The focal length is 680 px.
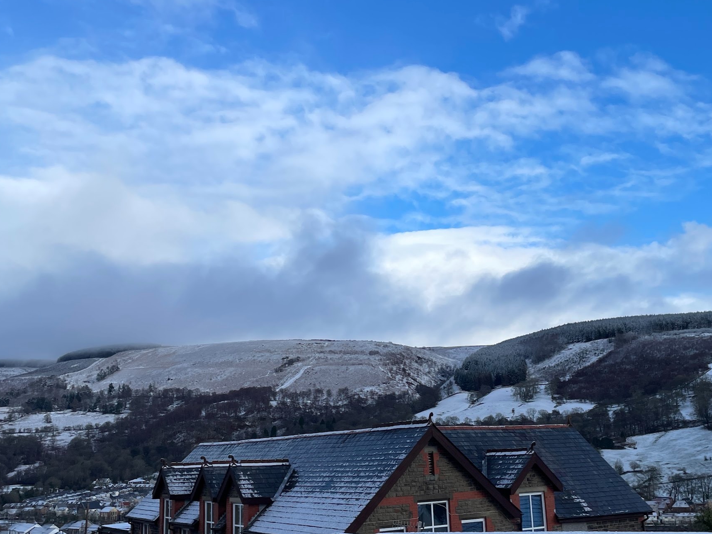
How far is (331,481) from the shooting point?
2368 cm

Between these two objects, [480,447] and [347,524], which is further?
[480,447]

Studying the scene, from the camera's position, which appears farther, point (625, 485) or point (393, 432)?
point (625, 485)

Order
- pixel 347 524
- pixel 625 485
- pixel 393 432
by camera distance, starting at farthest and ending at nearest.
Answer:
pixel 625 485, pixel 393 432, pixel 347 524

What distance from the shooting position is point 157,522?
112 ft

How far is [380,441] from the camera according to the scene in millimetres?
24062

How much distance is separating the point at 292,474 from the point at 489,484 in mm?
7799

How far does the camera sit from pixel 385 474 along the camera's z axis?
70.5ft

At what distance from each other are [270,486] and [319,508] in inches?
145

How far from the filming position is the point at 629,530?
26.7 metres

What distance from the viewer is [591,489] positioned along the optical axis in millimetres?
27291

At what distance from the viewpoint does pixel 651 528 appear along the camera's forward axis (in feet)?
126

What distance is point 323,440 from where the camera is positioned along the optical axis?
28.2 meters

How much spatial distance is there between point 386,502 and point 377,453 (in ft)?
7.84

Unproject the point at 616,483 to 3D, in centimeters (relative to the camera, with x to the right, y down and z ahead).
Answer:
(1111, 929, 2838)

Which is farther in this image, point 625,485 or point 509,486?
point 625,485

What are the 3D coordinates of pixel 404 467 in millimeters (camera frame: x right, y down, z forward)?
(1540, 6393, 21590)

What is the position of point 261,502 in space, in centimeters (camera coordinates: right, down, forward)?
(-339, 851, 2479)

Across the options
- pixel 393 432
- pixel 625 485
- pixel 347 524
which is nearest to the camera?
pixel 347 524

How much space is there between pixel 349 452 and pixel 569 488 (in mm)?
9161

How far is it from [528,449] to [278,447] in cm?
1209

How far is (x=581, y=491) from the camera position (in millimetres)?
26875

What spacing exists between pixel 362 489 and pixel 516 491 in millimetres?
5700
